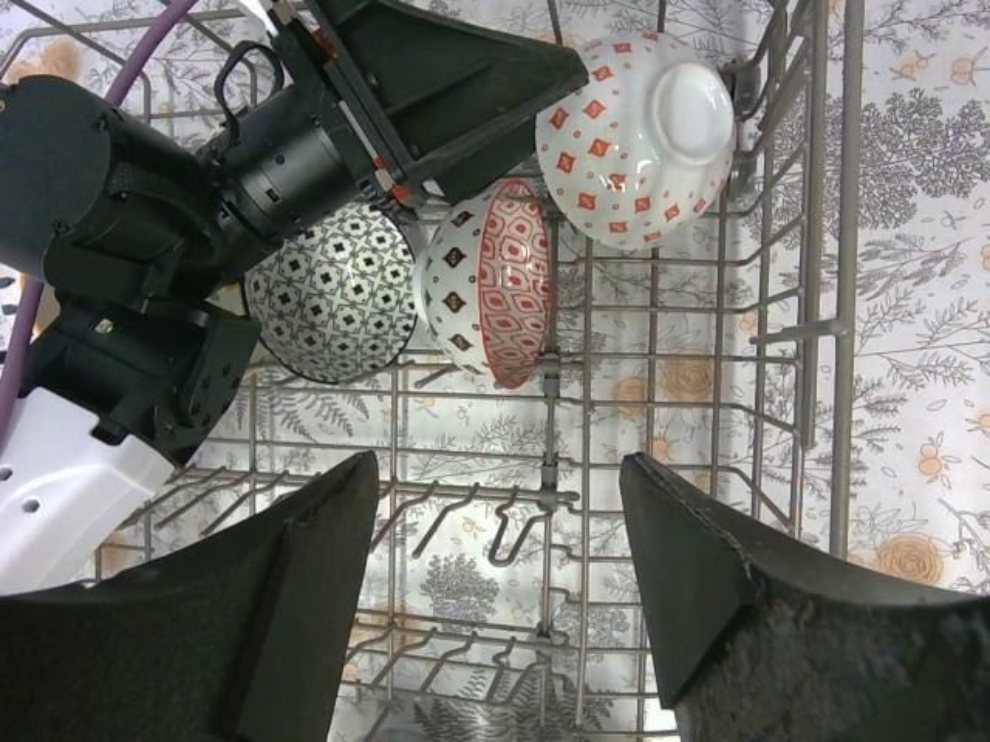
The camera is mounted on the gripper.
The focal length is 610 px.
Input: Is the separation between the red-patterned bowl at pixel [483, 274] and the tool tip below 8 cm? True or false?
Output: False
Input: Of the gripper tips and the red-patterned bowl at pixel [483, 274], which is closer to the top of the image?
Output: The red-patterned bowl at pixel [483, 274]
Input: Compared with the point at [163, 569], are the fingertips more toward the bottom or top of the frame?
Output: Top
